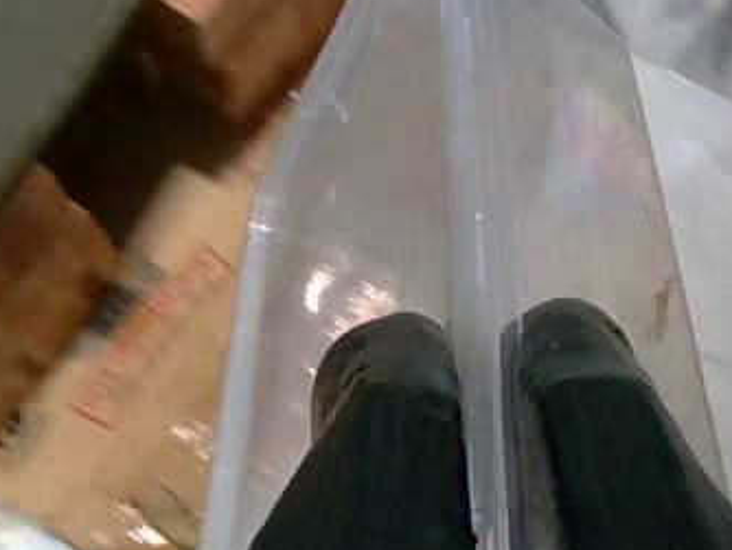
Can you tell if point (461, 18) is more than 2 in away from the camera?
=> Yes
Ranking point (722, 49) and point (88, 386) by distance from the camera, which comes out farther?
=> Point (722, 49)
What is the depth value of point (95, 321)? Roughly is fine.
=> About 30 in
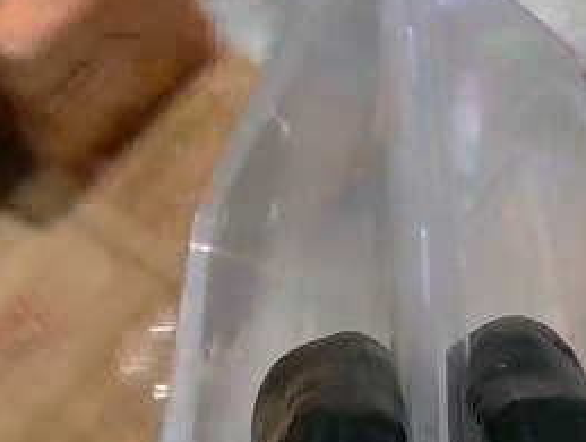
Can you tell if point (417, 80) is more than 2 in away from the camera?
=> Yes
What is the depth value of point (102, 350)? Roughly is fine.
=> About 30 in
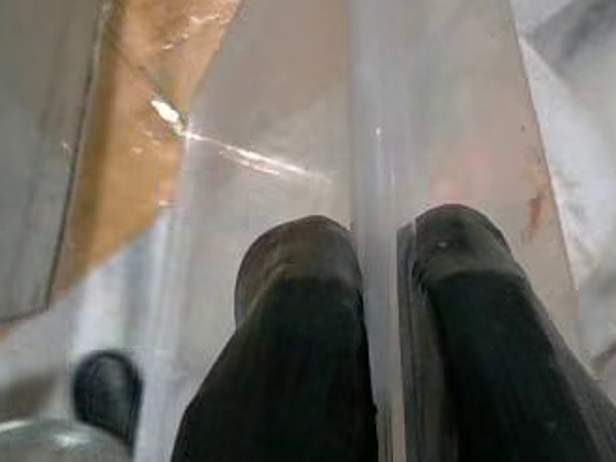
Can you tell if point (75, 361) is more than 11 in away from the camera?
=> Yes
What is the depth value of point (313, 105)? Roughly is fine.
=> About 6 in
